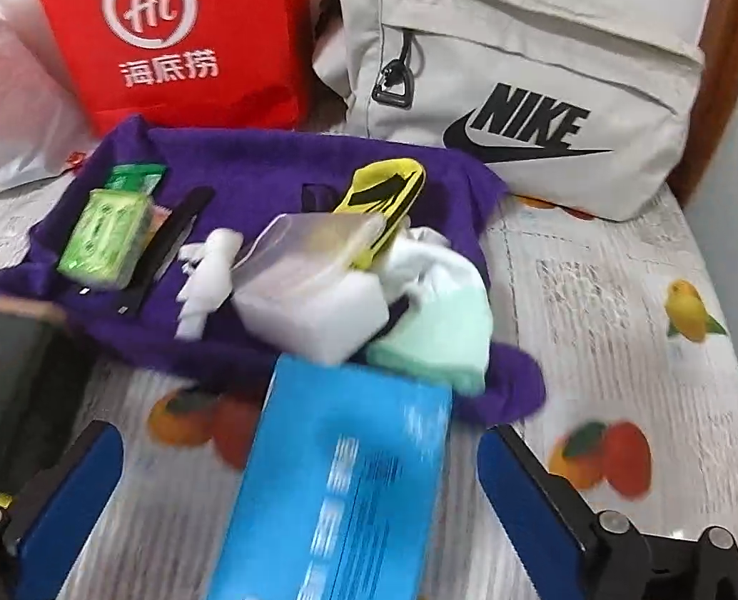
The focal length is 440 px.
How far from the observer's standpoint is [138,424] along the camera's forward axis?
23.8cm

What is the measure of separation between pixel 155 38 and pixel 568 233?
1.275 feet

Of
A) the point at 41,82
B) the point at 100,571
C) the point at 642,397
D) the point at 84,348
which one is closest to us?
the point at 100,571

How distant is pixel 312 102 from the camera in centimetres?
40.6

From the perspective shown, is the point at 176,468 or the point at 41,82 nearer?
the point at 176,468

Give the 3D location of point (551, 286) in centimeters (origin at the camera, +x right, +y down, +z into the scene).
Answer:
(13.9, -1.0, 31.4)

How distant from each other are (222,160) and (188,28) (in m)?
0.124

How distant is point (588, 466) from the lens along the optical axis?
23.7cm

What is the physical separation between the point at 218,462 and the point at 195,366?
58mm

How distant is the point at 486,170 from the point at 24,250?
16.28 inches

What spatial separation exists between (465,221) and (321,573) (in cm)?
24.0

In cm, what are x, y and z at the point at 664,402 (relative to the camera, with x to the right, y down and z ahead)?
(22.0, 7.2, 26.3)

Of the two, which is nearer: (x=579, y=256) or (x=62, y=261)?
(x=62, y=261)

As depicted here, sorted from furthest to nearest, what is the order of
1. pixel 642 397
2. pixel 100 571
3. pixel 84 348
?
pixel 642 397 → pixel 84 348 → pixel 100 571

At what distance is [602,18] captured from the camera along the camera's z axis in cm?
26.6

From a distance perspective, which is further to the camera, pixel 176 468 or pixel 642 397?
pixel 642 397

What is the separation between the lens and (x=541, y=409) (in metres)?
0.258

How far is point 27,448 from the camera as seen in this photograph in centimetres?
18.3

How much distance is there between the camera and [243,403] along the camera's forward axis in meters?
0.253

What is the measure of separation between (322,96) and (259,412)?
34.2cm

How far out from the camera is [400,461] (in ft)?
0.594

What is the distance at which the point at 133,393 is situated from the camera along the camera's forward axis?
0.249 metres

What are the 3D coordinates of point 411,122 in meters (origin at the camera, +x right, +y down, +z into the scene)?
(0.037, -0.142, 0.333)
